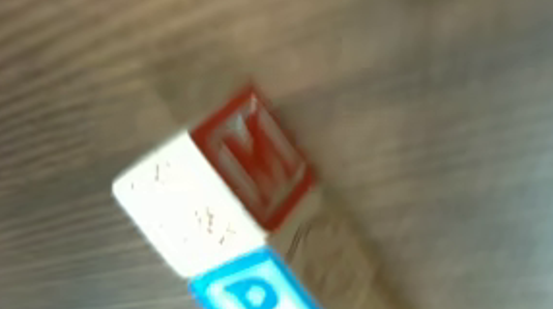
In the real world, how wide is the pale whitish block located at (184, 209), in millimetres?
30 mm
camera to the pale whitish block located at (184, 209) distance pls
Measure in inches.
5.6 in
